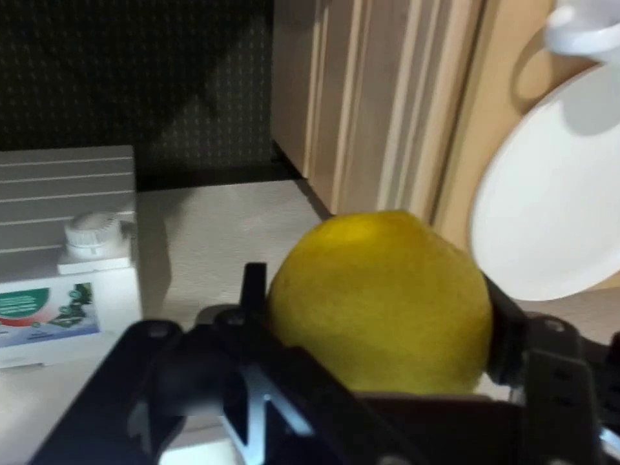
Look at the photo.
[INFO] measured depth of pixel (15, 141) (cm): 99.8
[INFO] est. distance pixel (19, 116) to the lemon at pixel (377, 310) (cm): 109.8
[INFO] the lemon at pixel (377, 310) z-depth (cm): 12.5
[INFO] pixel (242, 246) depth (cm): 84.0
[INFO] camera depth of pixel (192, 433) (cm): 48.6
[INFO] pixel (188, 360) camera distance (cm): 11.0
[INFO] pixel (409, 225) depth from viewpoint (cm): 14.5
